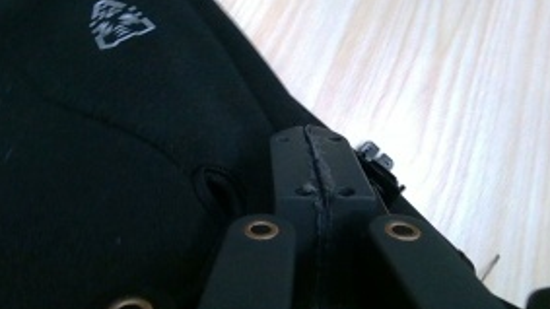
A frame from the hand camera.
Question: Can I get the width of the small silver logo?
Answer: 15 millimeters.

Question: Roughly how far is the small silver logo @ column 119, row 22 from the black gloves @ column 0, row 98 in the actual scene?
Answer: 39 millimeters.

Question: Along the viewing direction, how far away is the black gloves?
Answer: 99 millimeters.

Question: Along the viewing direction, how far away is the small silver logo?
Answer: 123 millimeters.

